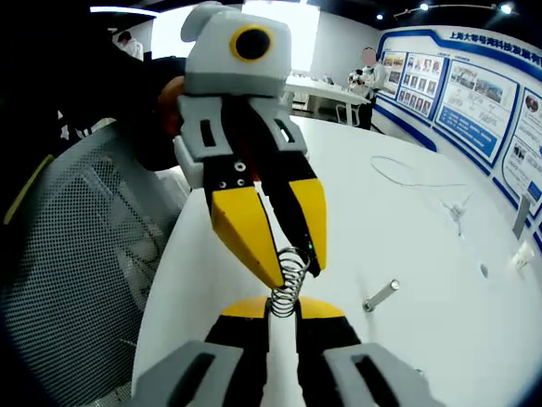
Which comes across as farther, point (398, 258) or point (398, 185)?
point (398, 185)

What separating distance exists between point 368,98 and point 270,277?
8.568 feet

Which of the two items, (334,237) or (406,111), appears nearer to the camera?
(334,237)

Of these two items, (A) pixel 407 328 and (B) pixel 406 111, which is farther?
(B) pixel 406 111

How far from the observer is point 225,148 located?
3.92 inches

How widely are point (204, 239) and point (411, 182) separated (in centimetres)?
50.4

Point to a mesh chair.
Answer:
(85,254)

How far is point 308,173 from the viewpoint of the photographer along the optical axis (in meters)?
0.109

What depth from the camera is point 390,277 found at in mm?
214

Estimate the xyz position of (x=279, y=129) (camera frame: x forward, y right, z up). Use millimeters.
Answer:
(123, 5, 49)

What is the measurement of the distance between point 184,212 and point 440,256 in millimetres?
437

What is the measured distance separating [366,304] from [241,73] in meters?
0.253

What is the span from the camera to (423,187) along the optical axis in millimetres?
413

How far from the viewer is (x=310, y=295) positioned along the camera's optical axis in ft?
0.638

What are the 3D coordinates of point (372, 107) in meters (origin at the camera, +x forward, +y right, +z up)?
(2.069, 1.299, 1.261)

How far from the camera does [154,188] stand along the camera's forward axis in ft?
0.797

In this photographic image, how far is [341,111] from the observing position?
202.3 centimetres

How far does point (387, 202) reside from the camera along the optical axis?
1.120 feet
